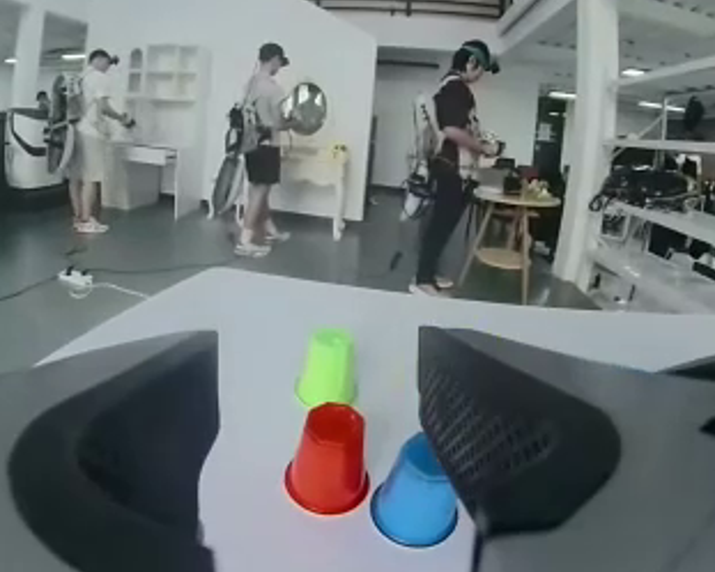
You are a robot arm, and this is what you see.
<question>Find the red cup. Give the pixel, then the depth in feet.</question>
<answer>329,458, 1ft</answer>
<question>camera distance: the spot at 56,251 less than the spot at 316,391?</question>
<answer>no</answer>
